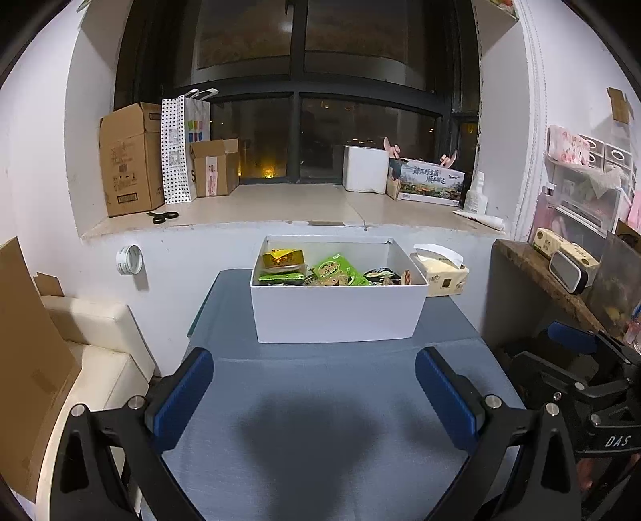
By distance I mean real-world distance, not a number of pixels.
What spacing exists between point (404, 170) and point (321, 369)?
772mm

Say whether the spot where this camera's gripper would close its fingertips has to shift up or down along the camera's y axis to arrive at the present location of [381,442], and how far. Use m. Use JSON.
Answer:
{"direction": "down", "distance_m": 0.181}

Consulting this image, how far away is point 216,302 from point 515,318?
122.9cm

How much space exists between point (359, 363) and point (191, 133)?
91.2 centimetres

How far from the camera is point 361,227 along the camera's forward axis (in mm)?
606

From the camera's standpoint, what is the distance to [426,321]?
47.7cm

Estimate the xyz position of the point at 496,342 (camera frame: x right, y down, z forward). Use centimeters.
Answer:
(88.9, 31.7, 94.3)

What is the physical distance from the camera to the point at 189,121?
2.197 feet

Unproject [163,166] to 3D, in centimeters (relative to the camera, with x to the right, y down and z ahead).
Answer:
(-53.8, -39.0, 68.3)

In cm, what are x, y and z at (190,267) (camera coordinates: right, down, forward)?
(-34.6, -2.7, 62.0)

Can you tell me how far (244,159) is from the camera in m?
0.992

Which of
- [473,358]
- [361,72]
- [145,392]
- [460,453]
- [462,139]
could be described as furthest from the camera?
[462,139]

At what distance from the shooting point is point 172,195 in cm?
74.5

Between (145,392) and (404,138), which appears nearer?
(145,392)

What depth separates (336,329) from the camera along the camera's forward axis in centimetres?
40.4

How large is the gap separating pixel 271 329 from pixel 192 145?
0.736m

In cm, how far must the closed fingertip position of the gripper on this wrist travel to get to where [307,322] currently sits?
26.5

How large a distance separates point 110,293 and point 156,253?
300 millimetres

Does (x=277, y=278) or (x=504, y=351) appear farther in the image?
(x=504, y=351)

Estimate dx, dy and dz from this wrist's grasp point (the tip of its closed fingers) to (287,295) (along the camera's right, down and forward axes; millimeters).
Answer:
(-42, -8, 231)

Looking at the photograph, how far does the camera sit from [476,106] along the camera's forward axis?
72.1 cm

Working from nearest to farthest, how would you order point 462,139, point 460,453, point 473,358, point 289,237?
point 460,453 → point 473,358 → point 289,237 → point 462,139

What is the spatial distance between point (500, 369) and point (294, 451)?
396 mm

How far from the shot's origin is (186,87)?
0.748m

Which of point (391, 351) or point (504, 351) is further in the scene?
point (504, 351)

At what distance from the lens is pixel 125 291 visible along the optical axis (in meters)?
0.638

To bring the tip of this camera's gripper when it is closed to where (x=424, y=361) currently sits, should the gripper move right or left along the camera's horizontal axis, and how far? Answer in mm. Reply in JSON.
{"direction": "right", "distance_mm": 50}
